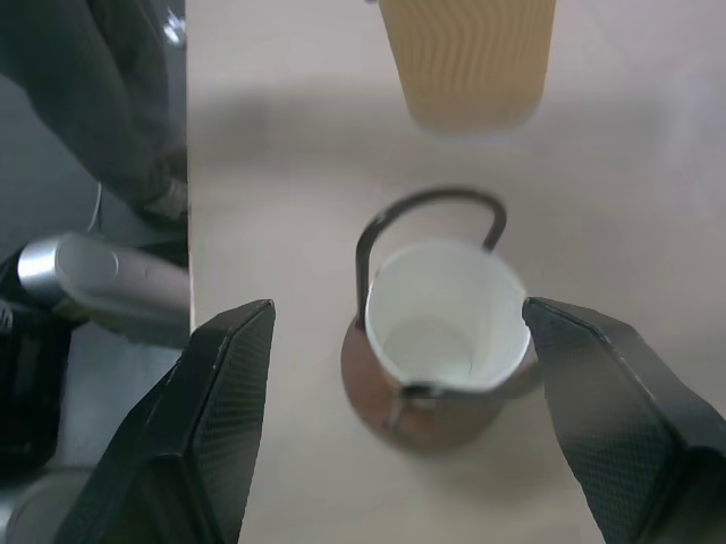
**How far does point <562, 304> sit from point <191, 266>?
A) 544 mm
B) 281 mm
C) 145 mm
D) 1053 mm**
B) 281 mm

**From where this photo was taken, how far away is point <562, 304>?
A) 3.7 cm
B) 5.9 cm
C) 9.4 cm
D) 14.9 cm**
C) 9.4 cm

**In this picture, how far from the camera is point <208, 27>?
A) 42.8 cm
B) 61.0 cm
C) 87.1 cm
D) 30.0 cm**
A) 42.8 cm

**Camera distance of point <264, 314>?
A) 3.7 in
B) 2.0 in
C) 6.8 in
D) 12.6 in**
A) 3.7 in

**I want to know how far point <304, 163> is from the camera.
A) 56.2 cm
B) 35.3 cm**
B) 35.3 cm

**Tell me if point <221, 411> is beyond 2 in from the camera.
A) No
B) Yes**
B) Yes

